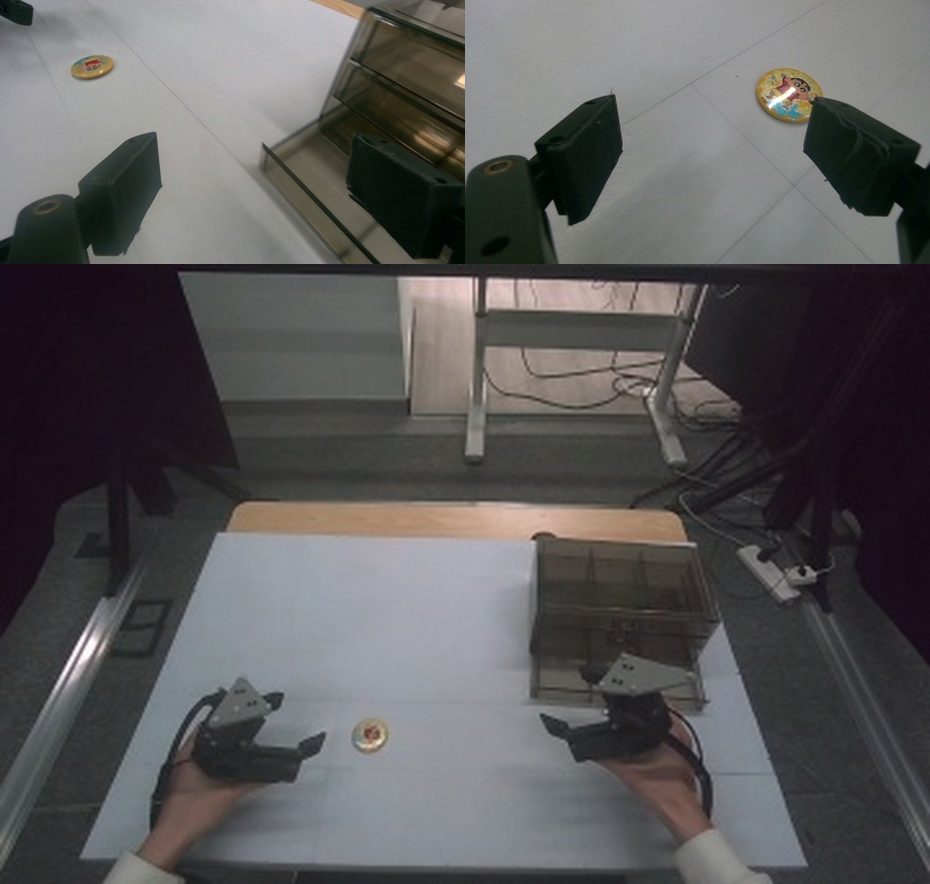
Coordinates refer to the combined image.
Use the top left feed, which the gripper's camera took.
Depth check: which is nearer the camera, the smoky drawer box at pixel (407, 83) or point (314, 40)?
the smoky drawer box at pixel (407, 83)
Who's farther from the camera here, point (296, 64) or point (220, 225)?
point (296, 64)
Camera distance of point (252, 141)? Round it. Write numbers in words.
twenty centimetres
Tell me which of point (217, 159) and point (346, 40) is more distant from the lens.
point (346, 40)
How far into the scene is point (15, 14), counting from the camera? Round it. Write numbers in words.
twenty-three centimetres
